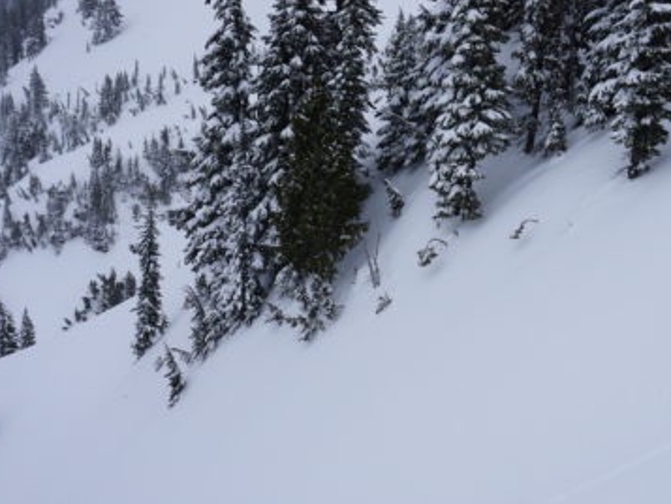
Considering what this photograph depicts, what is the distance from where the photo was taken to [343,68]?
984 inches

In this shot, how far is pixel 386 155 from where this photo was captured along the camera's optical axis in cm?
2965

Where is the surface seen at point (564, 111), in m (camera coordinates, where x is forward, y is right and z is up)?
(25.63, 9.92, 6.13)

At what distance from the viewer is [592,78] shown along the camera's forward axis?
857 inches

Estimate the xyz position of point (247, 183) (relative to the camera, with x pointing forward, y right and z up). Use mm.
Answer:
(26841, -3467, 2844)

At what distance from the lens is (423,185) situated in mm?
27359

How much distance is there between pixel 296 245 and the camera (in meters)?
23.7

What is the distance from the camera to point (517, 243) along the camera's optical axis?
19778mm

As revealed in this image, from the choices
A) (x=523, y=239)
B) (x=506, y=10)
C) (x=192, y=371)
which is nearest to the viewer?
(x=523, y=239)

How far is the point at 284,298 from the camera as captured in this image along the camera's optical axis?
27.3 meters

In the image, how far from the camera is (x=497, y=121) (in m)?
21.1

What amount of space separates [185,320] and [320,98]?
18595 millimetres

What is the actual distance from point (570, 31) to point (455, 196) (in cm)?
815

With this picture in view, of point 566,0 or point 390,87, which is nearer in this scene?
point 566,0

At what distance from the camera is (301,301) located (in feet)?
80.5

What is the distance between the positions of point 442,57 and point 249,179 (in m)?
9.35

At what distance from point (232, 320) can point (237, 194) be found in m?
5.98

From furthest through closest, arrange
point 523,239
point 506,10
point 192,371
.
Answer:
1. point 192,371
2. point 506,10
3. point 523,239

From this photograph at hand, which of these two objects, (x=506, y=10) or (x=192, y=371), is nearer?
(x=506, y=10)

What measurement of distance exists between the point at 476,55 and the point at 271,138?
886 cm

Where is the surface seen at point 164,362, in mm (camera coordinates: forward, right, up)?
(32786, -8126, -5399)

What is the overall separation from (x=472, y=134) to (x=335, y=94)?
6535 millimetres

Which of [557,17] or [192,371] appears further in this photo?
[192,371]
